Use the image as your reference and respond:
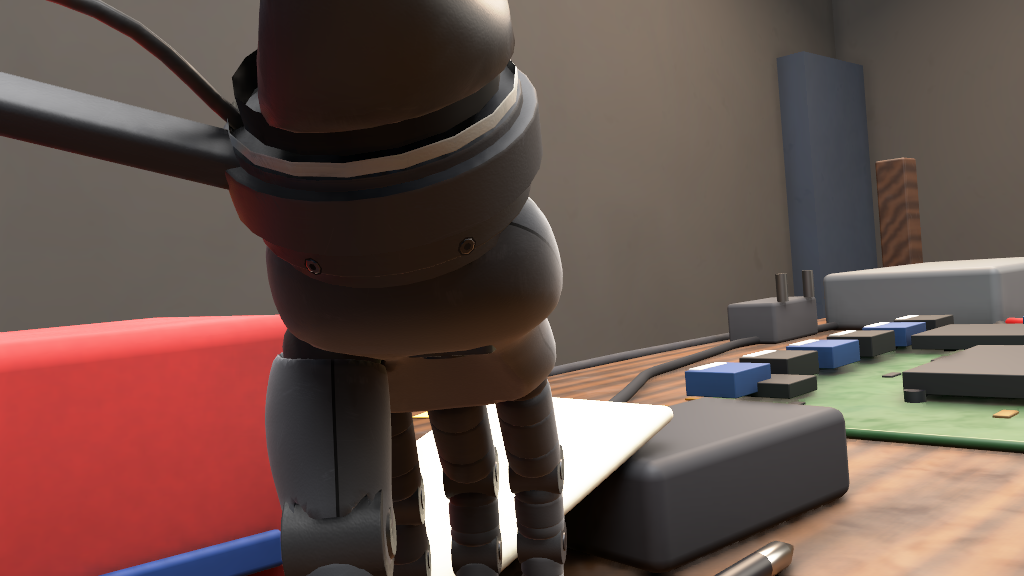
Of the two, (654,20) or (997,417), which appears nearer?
(997,417)

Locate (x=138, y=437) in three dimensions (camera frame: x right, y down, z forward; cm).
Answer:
(-11.2, 4.5, 26.0)

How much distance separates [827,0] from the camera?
8.660ft

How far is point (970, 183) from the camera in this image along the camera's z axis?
7.936ft

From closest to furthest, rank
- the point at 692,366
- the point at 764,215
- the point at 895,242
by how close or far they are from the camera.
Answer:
the point at 692,366 < the point at 895,242 < the point at 764,215

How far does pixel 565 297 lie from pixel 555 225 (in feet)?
0.48

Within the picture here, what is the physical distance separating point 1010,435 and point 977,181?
2129 millimetres

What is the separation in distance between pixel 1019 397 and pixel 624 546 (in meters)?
0.41

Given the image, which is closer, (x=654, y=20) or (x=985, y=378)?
(x=985, y=378)

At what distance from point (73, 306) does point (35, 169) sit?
178 mm

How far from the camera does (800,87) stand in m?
2.36

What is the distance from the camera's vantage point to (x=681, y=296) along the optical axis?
2047mm

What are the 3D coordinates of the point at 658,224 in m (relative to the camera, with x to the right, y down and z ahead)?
(0.336, -0.146, 1.995)

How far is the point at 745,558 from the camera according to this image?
360mm

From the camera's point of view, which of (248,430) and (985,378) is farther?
(985,378)

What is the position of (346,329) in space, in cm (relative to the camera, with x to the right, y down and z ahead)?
(-3.6, 0.9, 18.9)

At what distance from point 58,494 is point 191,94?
1094 mm

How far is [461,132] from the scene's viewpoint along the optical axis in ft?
0.51

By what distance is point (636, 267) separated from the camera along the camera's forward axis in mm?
1932

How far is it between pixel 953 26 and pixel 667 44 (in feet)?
3.12

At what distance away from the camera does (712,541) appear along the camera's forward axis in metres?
0.40

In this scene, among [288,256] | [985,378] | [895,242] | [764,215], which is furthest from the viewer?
[764,215]

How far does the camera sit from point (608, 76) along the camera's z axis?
1.89 metres
